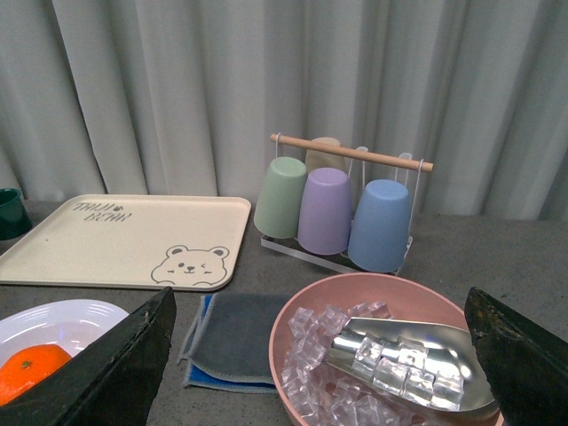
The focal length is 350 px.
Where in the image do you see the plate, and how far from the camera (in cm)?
(52, 319), 42.9 cm

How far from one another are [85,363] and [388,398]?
29.1cm

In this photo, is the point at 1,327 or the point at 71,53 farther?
the point at 71,53

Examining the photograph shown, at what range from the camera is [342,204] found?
468 millimetres

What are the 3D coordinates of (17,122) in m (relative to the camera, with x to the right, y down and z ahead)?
(-0.507, -0.179, 0.664)

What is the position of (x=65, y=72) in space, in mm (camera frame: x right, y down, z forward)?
(-383, -254, 611)

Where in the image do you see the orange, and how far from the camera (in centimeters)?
(31, 369), 33.6 centimeters

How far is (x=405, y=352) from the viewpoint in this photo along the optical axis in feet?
1.033

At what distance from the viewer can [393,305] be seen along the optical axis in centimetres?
39.2

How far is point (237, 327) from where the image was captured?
0.440m

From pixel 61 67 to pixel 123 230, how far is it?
301mm

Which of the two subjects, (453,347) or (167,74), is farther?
(167,74)

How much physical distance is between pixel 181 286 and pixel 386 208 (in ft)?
1.012

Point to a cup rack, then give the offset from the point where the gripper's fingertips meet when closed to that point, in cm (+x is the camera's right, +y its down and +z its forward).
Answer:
(355, 153), offset (9.5, -11.4, 41.0)

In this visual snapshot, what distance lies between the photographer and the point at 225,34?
570 millimetres

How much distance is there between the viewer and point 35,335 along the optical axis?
417mm

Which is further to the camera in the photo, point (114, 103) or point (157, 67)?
point (114, 103)

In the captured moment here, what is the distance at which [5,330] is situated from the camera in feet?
1.342

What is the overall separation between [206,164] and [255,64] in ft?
0.713

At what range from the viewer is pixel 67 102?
63.3 cm
